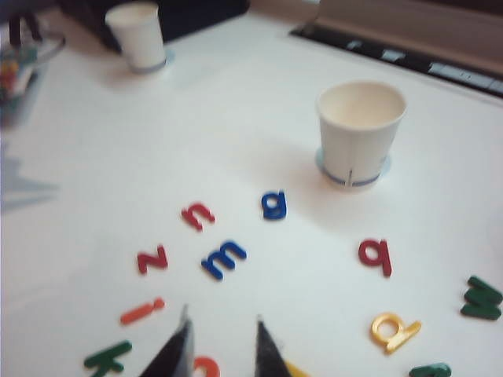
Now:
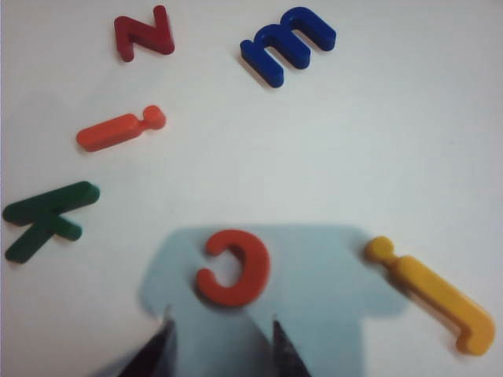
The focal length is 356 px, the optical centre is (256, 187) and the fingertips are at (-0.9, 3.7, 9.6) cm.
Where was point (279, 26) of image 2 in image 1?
[219, 250]
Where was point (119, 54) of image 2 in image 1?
[140, 271]
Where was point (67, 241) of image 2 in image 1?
[116, 373]
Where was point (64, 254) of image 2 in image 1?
out of view
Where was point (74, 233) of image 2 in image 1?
[119, 368]
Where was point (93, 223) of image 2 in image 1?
[130, 362]
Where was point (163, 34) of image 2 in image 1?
[163, 260]
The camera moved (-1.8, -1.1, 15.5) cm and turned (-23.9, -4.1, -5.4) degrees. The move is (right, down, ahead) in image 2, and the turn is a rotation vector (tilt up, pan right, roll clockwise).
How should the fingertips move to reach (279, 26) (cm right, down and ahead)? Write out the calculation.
In image 1: (219, 250)
Lens distortion: small
Corrected for the turn = (219, 250) rotated by (23.9, 4.1, 5.4) degrees = (246, 97)
Disparity in y = 97 - 26 = 71 px
Pixels from centre = 97 - 187 = -90 px
Depth = (focal length * move down - pixels from centre * move ahead) / disparity = (356 * (-1.1) - (-90) * 15.5) / 71 = (-391.6 - (-1395)) / 71 = 1003.4 / 71 = 14.1 cm
Right of the camera = (x - centre x) * depth / focal length = (279 - 256) * 14.1 / 356 = 0.9 cm
Down from the camera = (y - centre y) * depth / focal length = (26 - 187) * 14.1 / 356 = -6.4 cm
Offset = (right, down, depth) - fingertips = (0.9, -6.4, 14.1) - (-0.9, 3.7, 9.6) = (1.8, -10.1, 4.5) cm
If I closed now, would that point be between the fingertips? no
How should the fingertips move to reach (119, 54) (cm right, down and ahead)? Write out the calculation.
In image 1: (140, 271)
Lens distortion: small
Corrected for the turn = (140, 271) rotated by (23.9, 4.1, 5.4) degrees = (168, 110)
Disparity in y = 110 - 54 = 56 px
Pixels from centre = 110 - 187 = -77 px
Depth = (focal length * move down - pixels from centre * move ahead) / disparity = (356 * (-1.1) - (-77) * 15.5) / 56 = (-391.6 - (-1193.5)) / 56 = 801.9 / 56 = 14.3 cm
Right of the camera = (x - centre x) * depth / focal length = (119 - 256) * 14.3 / 356 = -5.5 cm
Down from the camera = (y - centre y) * depth / focal length = (54 - 187) * 14.3 / 356 = -5.3 cm
Offset = (right, down, depth) - fingertips = (-5.5, -5.3, 14.3) - (-0.9, 3.7, 9.6) = (-4.6, -9.0, 4.7) cm
If I closed now, would that point be between the fingertips? no
